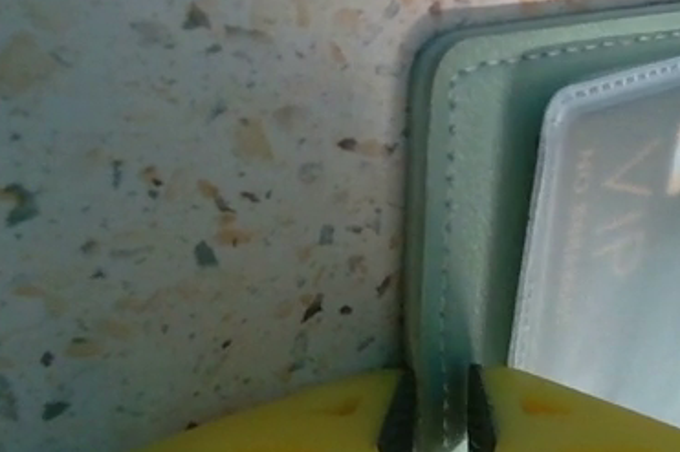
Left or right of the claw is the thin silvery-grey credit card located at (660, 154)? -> right
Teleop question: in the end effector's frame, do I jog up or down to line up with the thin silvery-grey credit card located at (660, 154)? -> up
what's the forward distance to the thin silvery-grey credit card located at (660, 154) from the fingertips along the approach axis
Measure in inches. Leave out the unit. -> 0.8
